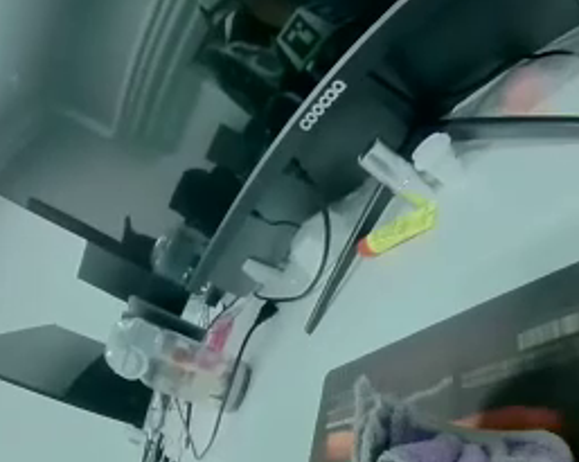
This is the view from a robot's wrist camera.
Q1. Which is more close to camera, the spot at (312, 409) or the spot at (138, 325)? Answer in a sentence.
A1. It's the spot at (312, 409).

Q2. Order the spot at (206, 163) and the spot at (188, 323) by distance to the camera: which is closest? Tell me briefly.
A2. The spot at (206, 163), by the look of it.

Q3. Is the spot at (393, 321) located more distant from the camera compared to the spot at (559, 397)? Return a boolean.
A3. true

Q4. From this vantage point, how far off is the spot at (399, 312)? [millimetres] Answer in a sentence.
A4. The spot at (399, 312) sits about 213 millimetres away.

Q5. What's the 3D distance the spot at (399, 312) to the spot at (312, 409)? [millimetres] Tell me briefly.
A5. Just about 114 millimetres.

